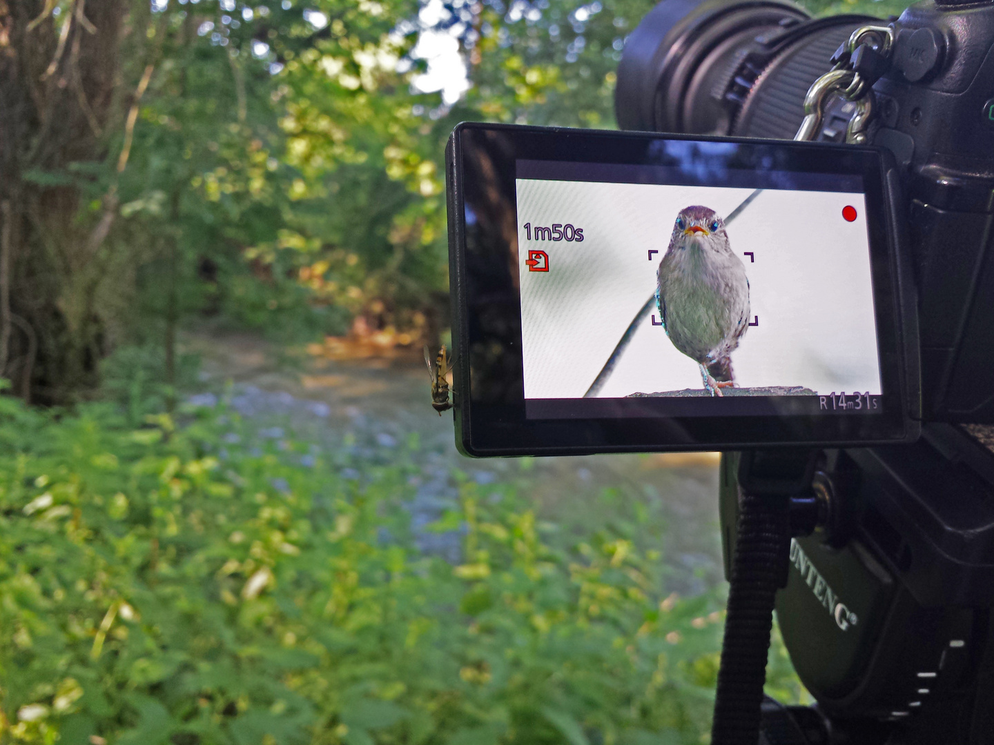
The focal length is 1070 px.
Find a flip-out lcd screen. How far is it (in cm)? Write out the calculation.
Pixel: (672, 292)
Endpoints: (453, 276), (903, 312)
Span in the image = sqrt((903 - 453)^2 + (312 - 276)^2) = 451 px
Actual span: about 7.9 cm
Distance = focal length * actual span / span in the image = 1070 * 7.9 / 451 = 18.7 cm
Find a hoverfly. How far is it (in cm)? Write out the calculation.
Pixel: (440, 379)
Endpoints: (440, 415), (442, 345)
Span in the image = sqrt((442 - 440)^2 + (415 - 345)^2) = 70 px
Actual span: about 1.2 cm
Distance = focal length * actual span / span in the image = 1070 * 1.2 / 70 = 18.3 cm
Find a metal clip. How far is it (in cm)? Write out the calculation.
Pixel: (846, 87)
Endpoints: (813, 139), (881, 26)
Span in the image = sqrt((881 - 813)^2 + (139 - 26)^2) = 132 px
Actual span: about 2.4 cm
Distance = focal length * actual span / span in the image = 1070 * 2.4 / 132 = 19.5 cm
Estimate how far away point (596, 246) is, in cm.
18.7
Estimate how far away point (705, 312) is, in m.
0.190
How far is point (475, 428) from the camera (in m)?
0.180
